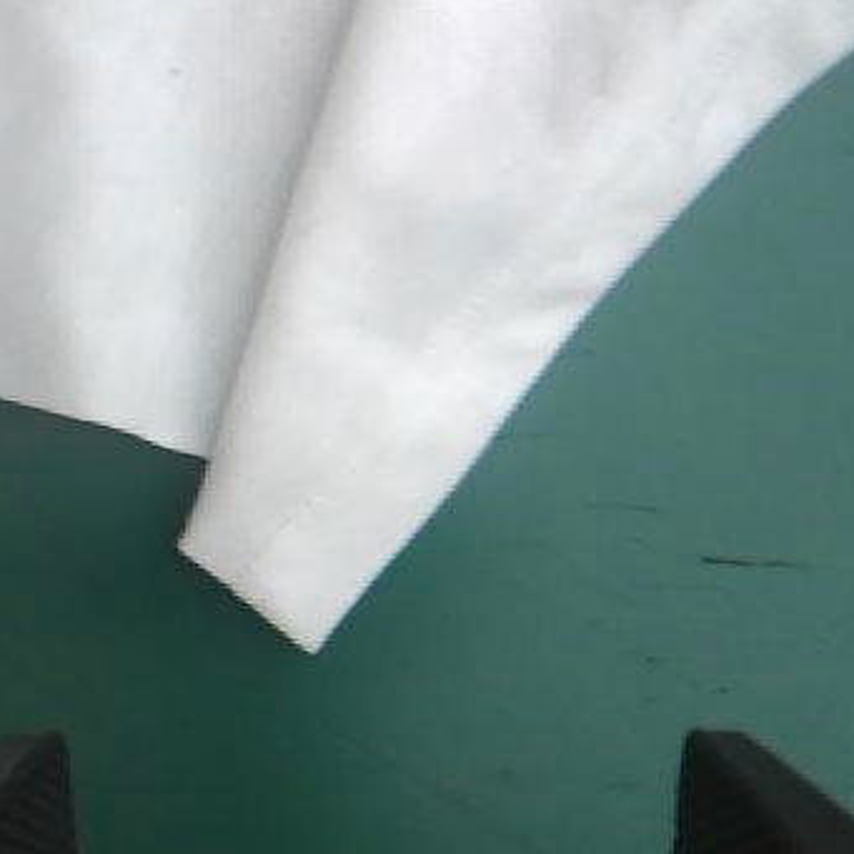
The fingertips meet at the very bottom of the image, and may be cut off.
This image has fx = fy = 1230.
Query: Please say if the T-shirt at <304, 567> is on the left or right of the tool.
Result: Left
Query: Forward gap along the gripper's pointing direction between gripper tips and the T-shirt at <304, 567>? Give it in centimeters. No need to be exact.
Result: 10 cm
